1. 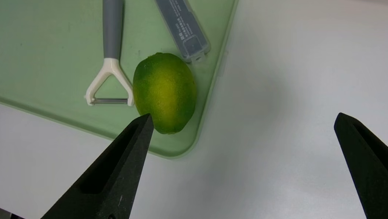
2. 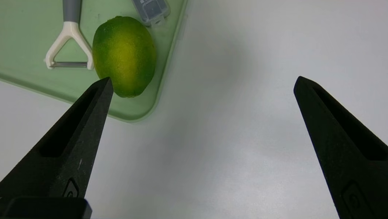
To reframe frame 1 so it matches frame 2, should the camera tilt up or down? Down
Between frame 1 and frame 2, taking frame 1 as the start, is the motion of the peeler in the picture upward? Yes
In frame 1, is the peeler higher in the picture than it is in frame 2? No
